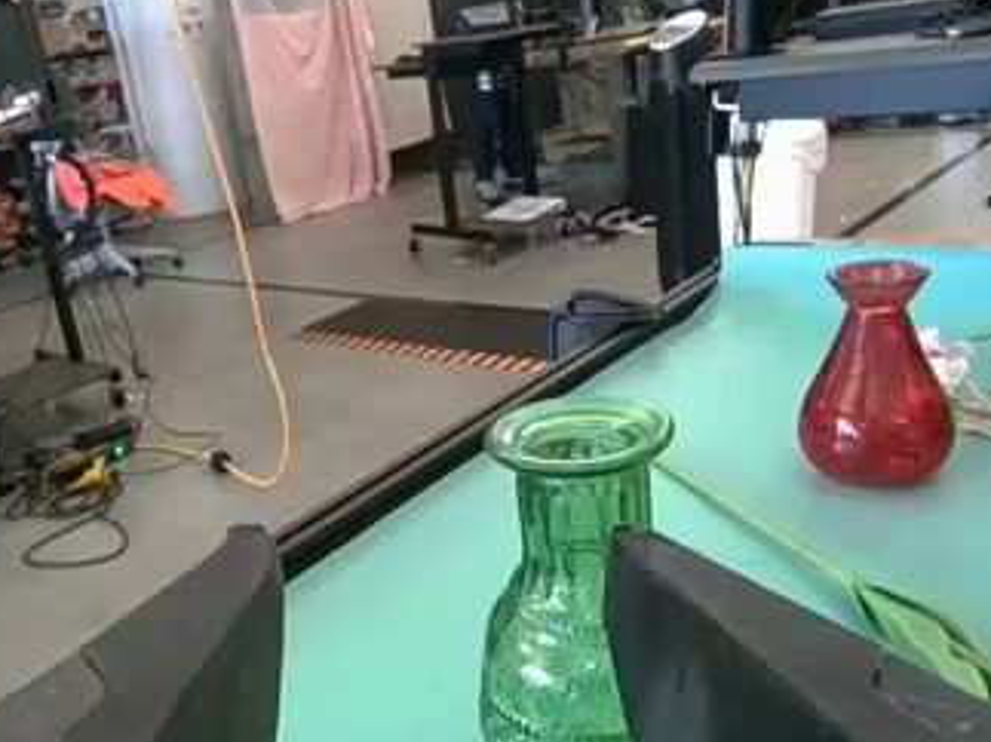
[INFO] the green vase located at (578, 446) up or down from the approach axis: Down.
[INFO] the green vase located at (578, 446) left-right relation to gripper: Right.
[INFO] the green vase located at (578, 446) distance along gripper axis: 14.8 centimeters.
